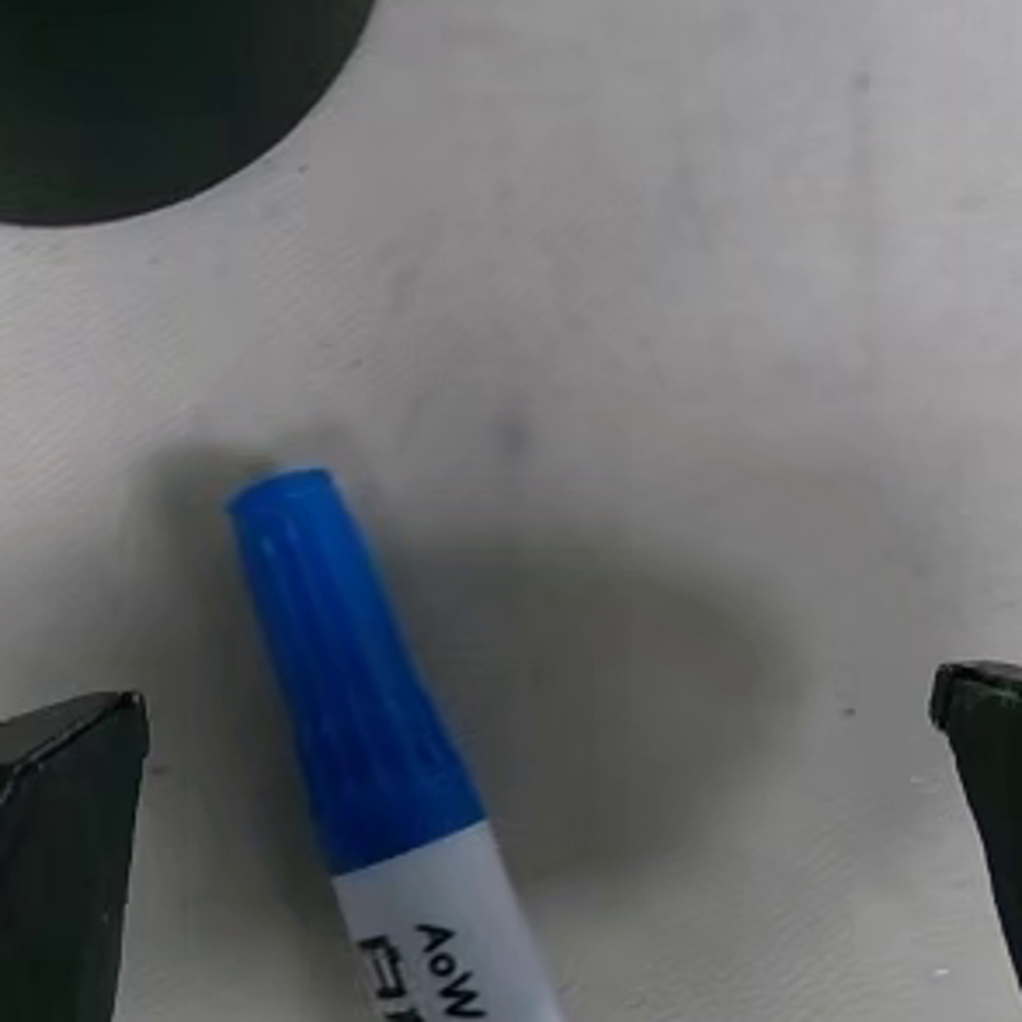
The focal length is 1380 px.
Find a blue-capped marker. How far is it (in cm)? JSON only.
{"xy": [446, 943], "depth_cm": 11.1}
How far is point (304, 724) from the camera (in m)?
0.116
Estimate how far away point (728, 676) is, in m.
0.124
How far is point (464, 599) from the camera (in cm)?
12.5
